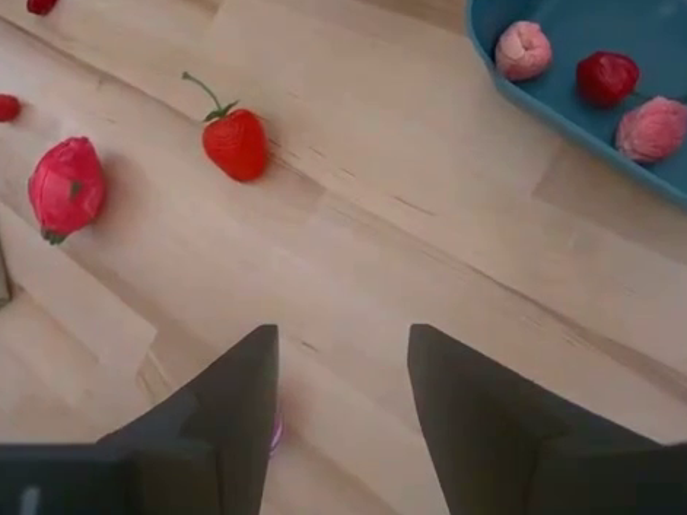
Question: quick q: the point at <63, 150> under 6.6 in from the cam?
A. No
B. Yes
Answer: A

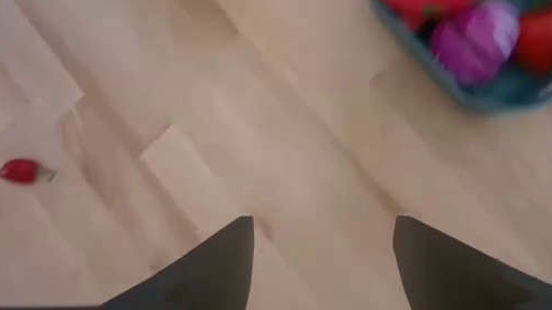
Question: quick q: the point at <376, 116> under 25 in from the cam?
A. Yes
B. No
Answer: A

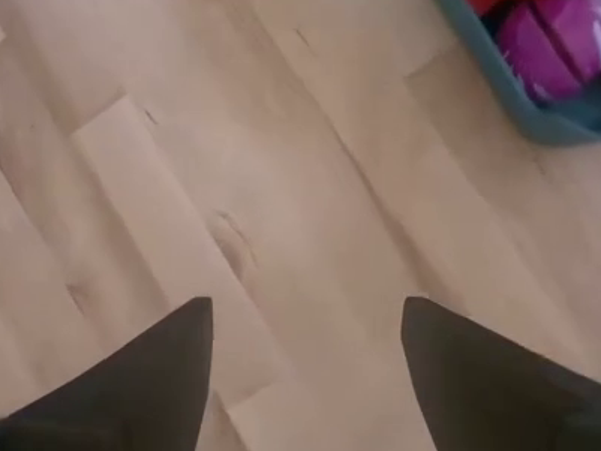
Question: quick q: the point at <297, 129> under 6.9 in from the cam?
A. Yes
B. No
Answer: B

